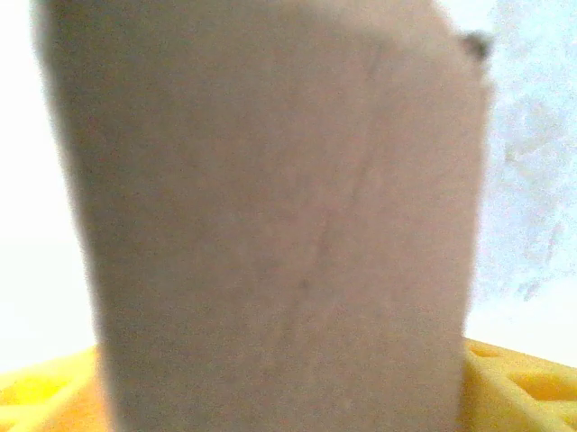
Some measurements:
Is the spot at (521, 45) further away from the camera than the spot at (496, 358)? (yes/no) yes
Work out how far the spot at (535, 340) is from the camera's viewpoint. In cm, please. Round it. Just the number. 22
What's the straight distance from the spot at (451, 20) over to the spot at (496, 358), in cm? Round it. Just the number. 17
